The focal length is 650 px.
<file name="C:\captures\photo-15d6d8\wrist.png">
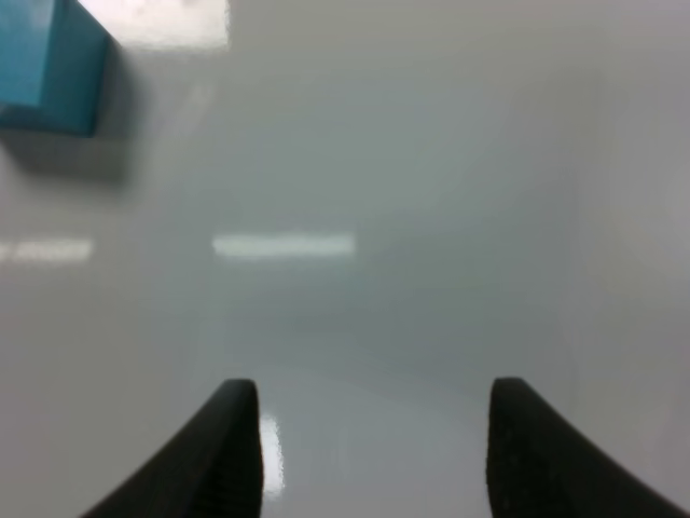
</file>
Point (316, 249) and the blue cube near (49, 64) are 4.4 inches apart.
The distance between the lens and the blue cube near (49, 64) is 8.4 inches.
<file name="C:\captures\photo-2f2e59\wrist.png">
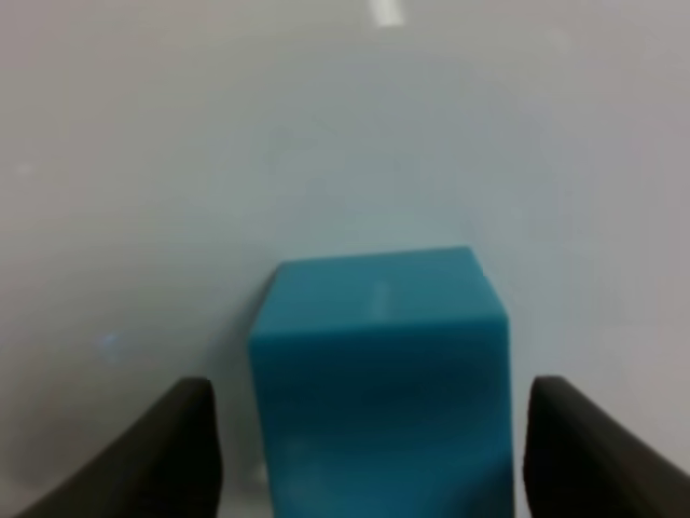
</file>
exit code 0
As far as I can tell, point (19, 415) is 6.3 inches from the camera.
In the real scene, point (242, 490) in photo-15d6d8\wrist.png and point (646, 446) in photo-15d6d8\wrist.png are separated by 9.3 inches, point to point.
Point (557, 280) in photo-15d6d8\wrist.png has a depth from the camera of 10.9 inches.
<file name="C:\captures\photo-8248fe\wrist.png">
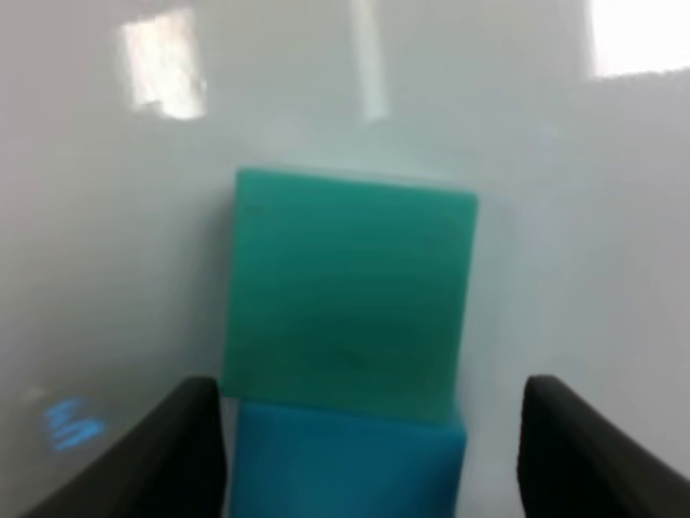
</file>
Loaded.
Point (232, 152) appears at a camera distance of 5.3 inches.
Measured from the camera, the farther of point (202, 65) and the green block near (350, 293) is point (202, 65).
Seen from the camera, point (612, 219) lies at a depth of 5.3 inches.
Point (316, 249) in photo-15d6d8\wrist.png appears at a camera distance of 10.3 inches.
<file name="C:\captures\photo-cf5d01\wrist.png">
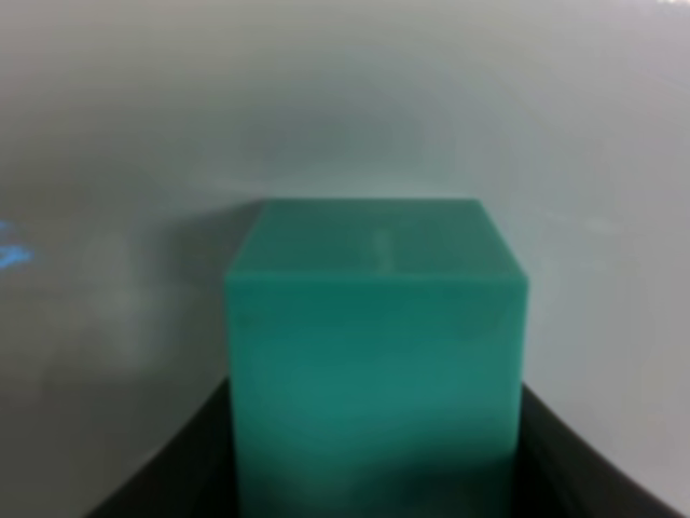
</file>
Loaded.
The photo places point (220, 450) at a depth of 3.7 inches.
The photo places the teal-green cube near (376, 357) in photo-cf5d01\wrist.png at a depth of 3.8 inches.
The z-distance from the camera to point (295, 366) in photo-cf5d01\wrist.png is 3.8 inches.
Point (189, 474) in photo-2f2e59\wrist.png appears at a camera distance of 4.0 inches.
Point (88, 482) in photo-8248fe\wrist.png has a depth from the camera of 3.3 inches.
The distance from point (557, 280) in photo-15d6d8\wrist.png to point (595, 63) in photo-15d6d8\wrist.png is 3.6 inches.
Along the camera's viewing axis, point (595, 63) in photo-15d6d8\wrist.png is 10.8 inches out.
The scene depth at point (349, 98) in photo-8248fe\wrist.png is 5.2 inches.
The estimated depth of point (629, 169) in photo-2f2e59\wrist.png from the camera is 5.4 inches.
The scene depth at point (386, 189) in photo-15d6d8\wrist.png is 10.4 inches.
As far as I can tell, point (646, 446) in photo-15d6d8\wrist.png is 11.3 inches from the camera.
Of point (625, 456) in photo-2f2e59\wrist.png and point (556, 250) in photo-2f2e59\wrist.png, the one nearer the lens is point (625, 456) in photo-2f2e59\wrist.png.
